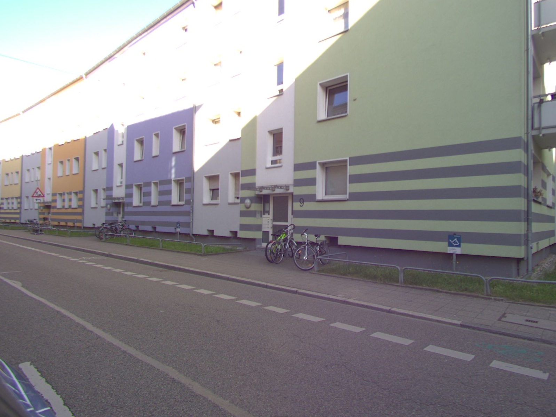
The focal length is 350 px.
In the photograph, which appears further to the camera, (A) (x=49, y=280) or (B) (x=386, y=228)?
(B) (x=386, y=228)

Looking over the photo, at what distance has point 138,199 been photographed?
72.4 ft

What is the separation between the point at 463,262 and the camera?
886cm

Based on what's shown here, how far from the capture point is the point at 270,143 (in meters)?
14.0

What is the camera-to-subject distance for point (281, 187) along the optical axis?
12949mm

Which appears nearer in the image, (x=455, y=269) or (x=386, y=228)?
(x=455, y=269)

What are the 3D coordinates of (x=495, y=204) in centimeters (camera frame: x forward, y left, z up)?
(825, -529, 9)

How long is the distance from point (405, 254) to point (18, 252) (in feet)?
50.2

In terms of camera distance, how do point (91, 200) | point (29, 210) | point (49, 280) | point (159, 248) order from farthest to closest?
point (29, 210) > point (91, 200) > point (159, 248) > point (49, 280)

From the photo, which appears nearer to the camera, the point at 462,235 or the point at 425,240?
the point at 462,235

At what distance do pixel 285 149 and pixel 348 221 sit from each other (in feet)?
18.8

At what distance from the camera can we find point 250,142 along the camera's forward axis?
14452 mm

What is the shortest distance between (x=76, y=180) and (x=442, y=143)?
2878 centimetres

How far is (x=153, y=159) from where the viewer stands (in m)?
20.1

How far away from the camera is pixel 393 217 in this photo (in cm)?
1006

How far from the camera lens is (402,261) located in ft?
32.8

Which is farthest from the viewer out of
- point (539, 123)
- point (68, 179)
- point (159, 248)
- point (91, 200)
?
point (68, 179)

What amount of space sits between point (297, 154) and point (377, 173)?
3.34 m

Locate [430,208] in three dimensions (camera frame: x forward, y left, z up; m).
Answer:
(9.33, -4.16, 0.00)

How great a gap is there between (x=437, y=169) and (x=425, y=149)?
0.62 metres

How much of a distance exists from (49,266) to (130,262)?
2.47m

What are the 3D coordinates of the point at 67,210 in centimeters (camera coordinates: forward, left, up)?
(2992, 1772, -14)

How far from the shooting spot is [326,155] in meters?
11.8
